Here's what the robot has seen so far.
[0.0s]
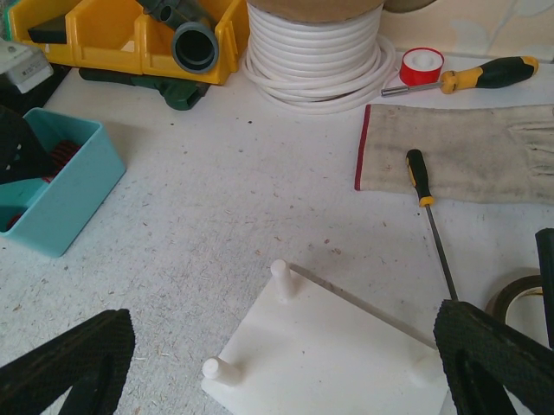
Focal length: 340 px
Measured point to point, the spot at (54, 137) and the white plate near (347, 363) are 40 centimeters apart.
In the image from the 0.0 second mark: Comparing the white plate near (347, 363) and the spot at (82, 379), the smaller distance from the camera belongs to the spot at (82, 379).
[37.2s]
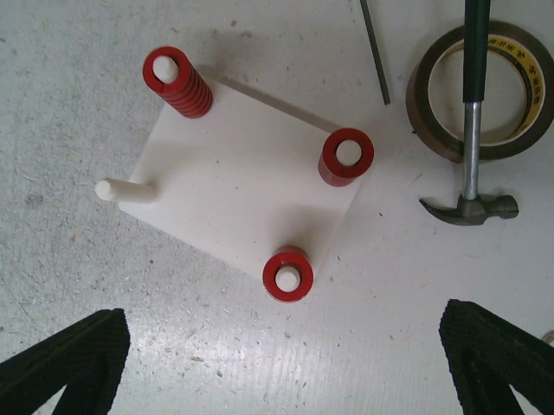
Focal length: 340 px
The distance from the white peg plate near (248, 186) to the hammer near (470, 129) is 16 centimeters.
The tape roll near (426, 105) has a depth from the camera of 24 centimeters.
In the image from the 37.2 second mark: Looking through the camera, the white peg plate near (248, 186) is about 25 centimeters away.
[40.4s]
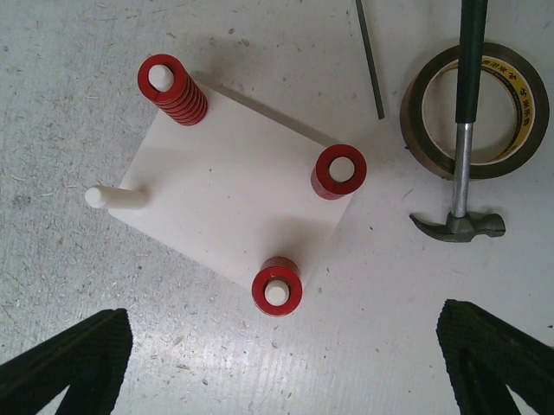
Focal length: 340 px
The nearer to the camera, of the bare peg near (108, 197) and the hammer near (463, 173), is the bare peg.
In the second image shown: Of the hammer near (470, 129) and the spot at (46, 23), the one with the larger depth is the spot at (46, 23).
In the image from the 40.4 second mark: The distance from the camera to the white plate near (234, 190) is 25 centimeters.
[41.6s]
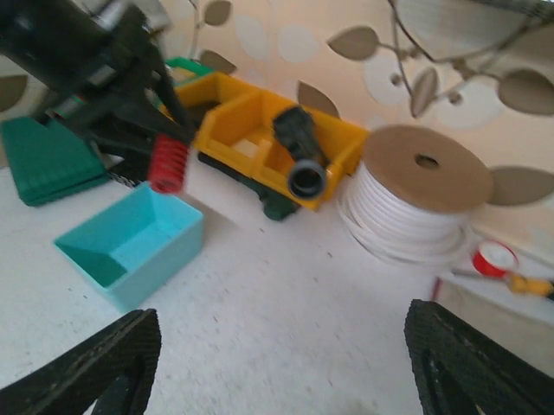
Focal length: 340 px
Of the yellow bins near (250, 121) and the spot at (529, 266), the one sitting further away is the yellow bins near (250, 121).
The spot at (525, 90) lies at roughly 42 centimeters from the camera.
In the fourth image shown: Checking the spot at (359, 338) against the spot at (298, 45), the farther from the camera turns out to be the spot at (298, 45).
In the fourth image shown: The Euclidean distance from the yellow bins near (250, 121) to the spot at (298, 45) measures 17 centimeters.
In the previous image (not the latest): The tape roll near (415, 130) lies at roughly 24 centimeters from the camera.
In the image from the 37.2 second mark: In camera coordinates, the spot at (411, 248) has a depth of 25 centimeters.
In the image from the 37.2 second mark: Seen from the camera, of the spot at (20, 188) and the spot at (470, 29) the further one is the spot at (20, 188).
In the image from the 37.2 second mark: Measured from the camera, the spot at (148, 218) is 26 centimeters away.
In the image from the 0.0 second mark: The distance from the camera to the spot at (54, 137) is 39 centimeters.
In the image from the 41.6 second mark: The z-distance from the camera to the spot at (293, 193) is 49 centimeters.
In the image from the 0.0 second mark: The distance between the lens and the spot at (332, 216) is 34 centimeters.
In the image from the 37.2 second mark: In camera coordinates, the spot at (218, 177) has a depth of 25 centimeters.
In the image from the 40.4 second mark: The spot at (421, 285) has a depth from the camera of 26 centimeters.
